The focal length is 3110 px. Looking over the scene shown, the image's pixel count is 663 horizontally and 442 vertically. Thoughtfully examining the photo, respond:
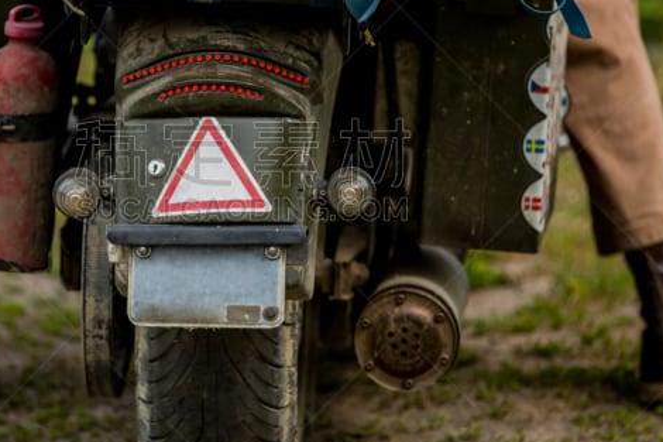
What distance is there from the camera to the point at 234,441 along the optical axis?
19.1 ft

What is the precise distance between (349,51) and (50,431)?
6.05ft

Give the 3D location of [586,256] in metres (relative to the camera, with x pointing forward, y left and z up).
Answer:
(9.76, -0.80, -0.11)

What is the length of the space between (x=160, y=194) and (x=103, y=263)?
61 centimetres

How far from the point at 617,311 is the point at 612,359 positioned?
0.62 meters

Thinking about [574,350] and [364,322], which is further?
[574,350]

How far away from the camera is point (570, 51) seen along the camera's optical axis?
760 centimetres

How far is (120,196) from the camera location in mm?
5312

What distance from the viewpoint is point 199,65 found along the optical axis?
17.8 feet

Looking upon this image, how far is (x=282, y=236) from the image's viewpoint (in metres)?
5.15

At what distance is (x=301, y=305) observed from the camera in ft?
19.7

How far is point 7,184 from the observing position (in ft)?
20.0

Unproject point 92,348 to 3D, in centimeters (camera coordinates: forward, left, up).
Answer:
(586, 45, -24)

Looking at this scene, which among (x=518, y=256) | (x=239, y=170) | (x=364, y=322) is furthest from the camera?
(x=518, y=256)

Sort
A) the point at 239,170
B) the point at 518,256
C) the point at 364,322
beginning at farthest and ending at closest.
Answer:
the point at 518,256 → the point at 364,322 → the point at 239,170

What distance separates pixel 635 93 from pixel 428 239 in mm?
1541

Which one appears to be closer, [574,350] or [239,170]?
[239,170]

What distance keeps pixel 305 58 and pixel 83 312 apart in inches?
26.9

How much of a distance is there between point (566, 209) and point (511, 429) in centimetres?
321

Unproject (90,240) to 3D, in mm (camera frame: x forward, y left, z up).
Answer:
(5799, 449, -37)

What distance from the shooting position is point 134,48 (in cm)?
561

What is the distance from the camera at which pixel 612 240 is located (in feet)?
25.6

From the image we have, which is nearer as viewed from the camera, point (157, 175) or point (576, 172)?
point (157, 175)
